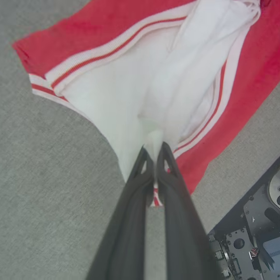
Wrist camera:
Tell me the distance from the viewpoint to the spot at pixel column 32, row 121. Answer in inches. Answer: The camera is 7.0 inches from the spot at pixel column 32, row 121.
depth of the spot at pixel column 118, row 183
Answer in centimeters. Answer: Approximately 18.7 centimeters.
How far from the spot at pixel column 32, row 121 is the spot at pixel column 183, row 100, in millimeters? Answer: I get 134 millimeters.
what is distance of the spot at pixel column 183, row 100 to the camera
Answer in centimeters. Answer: Around 14.6 centimeters.
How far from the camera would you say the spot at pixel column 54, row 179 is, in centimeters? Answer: Estimated at 18.6 centimeters.
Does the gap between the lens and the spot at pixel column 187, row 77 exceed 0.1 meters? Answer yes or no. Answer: yes
